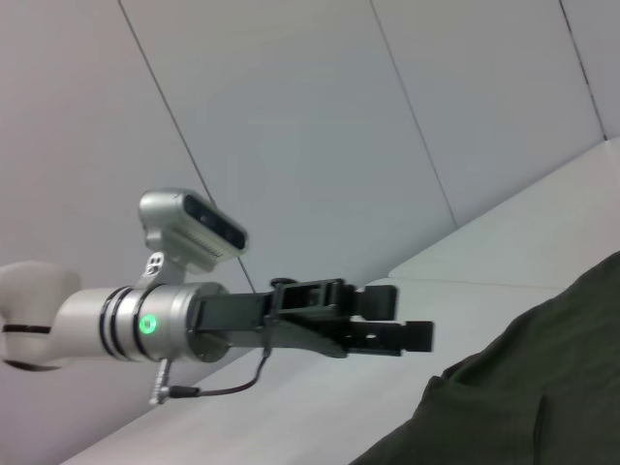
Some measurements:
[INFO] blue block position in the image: not found
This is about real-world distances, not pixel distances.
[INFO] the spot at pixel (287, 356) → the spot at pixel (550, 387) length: 41 centimeters
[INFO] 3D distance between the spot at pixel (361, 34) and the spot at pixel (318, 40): 8 centimeters
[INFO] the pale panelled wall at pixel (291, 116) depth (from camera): 94 centimeters
